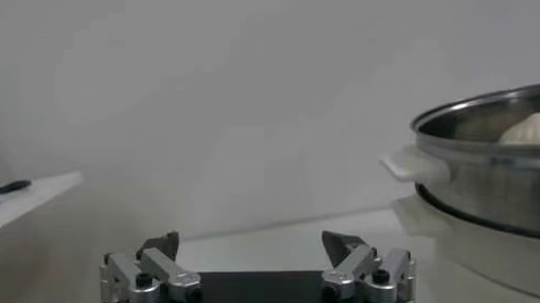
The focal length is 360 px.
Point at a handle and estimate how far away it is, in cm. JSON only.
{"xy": [411, 165], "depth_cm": 34.9}
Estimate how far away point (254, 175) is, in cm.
73.1
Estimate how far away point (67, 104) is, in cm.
74.0
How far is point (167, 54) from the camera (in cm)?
69.2
